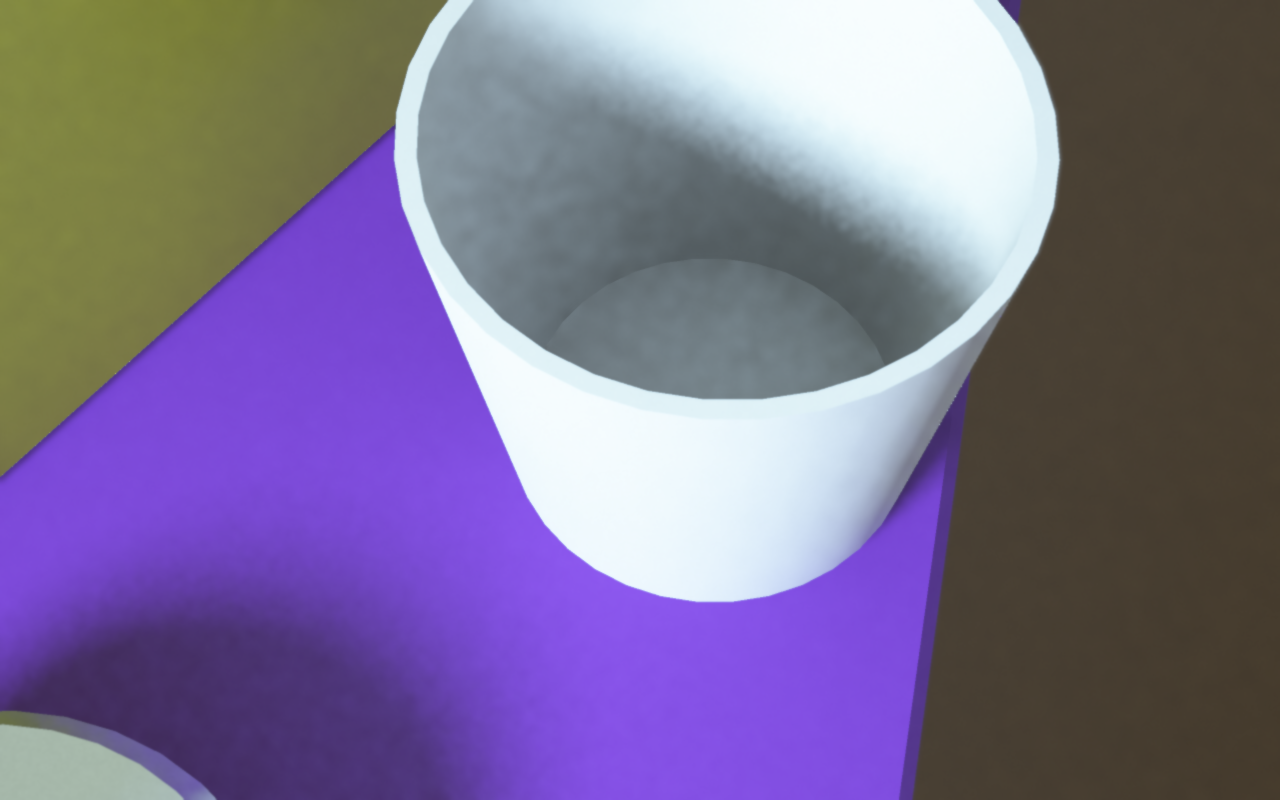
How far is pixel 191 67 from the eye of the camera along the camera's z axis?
0.45m

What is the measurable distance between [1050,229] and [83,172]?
1.22 meters

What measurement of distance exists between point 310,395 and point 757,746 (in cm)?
9.3

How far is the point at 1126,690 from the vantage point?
4.858 feet

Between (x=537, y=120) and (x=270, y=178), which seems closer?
(x=537, y=120)

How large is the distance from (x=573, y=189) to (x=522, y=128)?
2.1cm

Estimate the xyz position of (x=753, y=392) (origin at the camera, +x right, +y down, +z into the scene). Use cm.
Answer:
(1.8, -0.1, 48.3)

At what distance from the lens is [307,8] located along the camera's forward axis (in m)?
0.47

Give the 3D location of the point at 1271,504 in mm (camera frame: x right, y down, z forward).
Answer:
(317, 52, 1535)

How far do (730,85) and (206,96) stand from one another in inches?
3.13

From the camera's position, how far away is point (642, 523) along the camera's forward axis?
43.9 centimetres

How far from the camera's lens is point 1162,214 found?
1.63 meters

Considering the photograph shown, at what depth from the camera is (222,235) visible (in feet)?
1.60

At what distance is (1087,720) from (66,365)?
41.62 inches

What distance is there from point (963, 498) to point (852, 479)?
1.11m

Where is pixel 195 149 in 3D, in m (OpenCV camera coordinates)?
(-0.068, -0.038, 0.465)

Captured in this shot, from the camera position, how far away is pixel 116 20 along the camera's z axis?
1.403ft

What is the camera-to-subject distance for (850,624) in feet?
1.53

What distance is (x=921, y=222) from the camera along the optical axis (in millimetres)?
463
